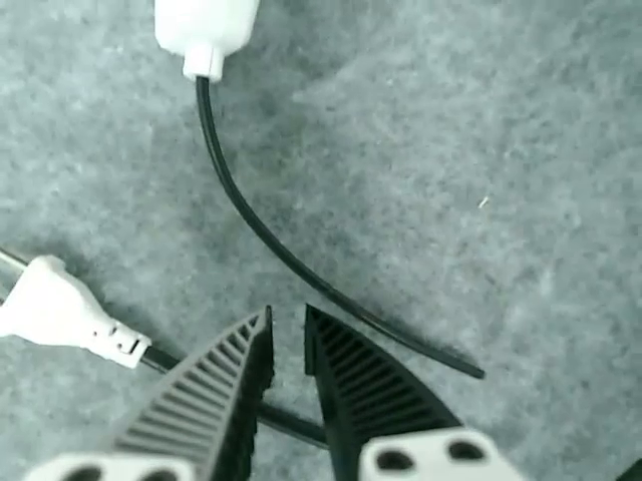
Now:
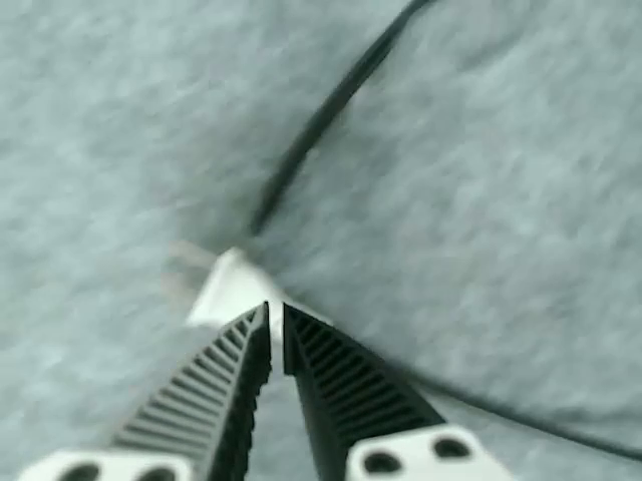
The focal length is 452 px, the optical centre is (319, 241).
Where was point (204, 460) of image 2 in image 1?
on the gripper
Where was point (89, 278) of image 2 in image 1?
out of view
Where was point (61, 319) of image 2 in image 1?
out of view
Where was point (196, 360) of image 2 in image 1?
on the gripper
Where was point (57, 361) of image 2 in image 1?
out of view
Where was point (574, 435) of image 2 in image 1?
hidden
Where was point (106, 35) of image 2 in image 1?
out of view
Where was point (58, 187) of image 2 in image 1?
out of view
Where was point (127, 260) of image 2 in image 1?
out of view
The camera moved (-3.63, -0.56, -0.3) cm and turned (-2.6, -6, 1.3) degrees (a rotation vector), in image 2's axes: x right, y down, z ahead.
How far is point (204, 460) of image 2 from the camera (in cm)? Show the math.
Match in image 1: it moves with the camera, so can't triangulate
Depth by eye ≈ 7.3 cm
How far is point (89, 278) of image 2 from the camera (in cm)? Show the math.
Match in image 1: out of view, so can't triangulate
Depth by eye ≈ 14.7 cm
